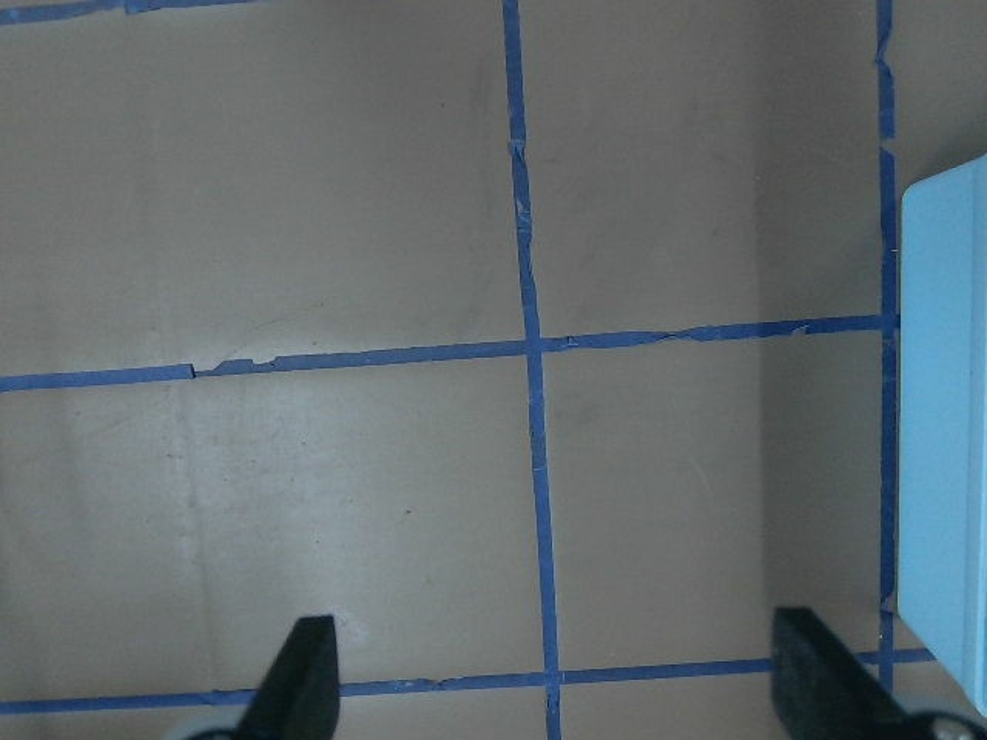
The left/right gap between the gripper fingers and the light blue bin seen at column 944, row 211 measures 0.254 m right.
Aiming the end effector at the light blue bin seen at column 944, row 211 requires, in the camera image, a move up.
To be level with the light blue bin seen at column 944, row 211, the gripper must still advance 0.282 m.
